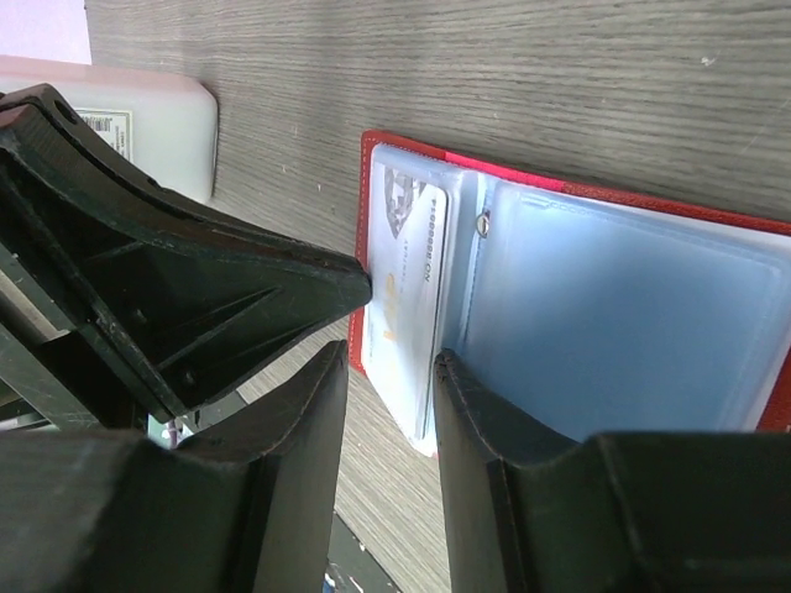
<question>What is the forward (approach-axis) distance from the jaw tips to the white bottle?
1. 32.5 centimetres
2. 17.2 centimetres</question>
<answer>2.</answer>
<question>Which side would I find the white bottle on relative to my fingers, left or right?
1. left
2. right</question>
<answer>1.</answer>
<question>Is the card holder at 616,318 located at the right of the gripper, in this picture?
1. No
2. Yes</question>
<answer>2.</answer>
